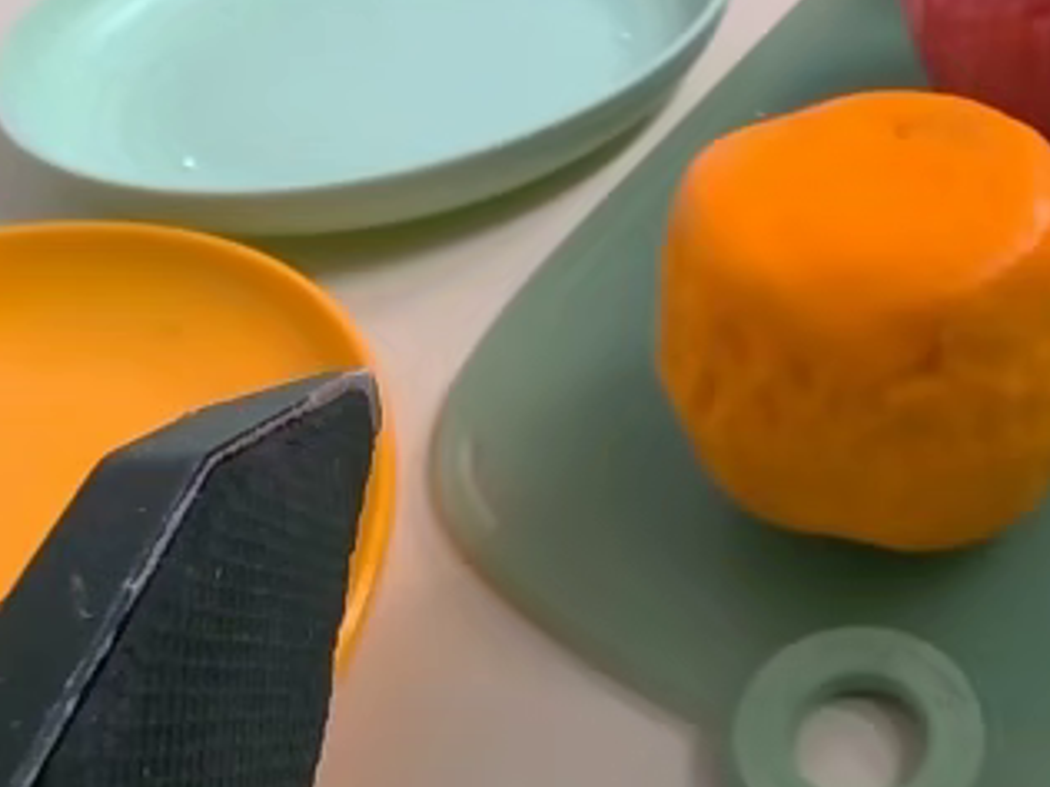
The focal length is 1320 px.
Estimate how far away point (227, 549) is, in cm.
7.6
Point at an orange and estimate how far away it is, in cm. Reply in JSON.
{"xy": [882, 313], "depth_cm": 17.3}
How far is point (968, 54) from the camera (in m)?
0.253
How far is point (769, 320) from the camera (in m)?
0.178
